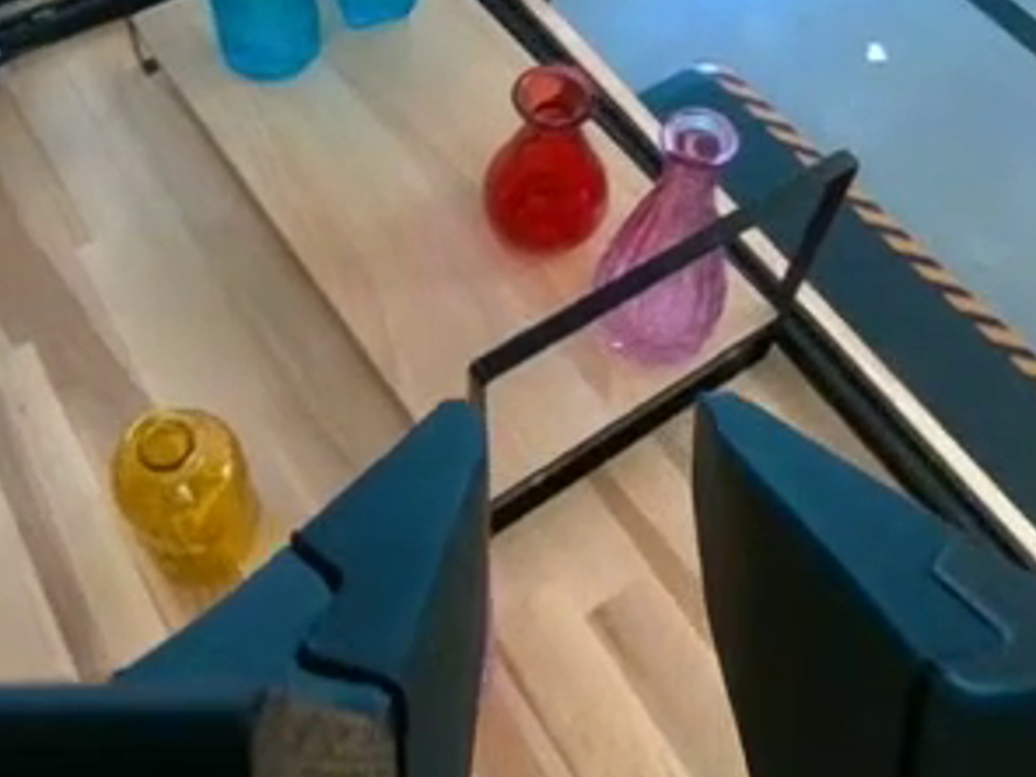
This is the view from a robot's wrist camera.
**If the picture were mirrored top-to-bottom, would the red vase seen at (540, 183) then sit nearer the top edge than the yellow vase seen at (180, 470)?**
no

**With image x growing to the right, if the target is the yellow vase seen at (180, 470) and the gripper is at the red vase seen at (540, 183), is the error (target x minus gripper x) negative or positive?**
negative

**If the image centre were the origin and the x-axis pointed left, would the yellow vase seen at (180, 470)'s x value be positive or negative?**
positive

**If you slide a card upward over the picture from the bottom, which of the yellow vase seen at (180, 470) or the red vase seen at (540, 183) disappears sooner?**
the yellow vase

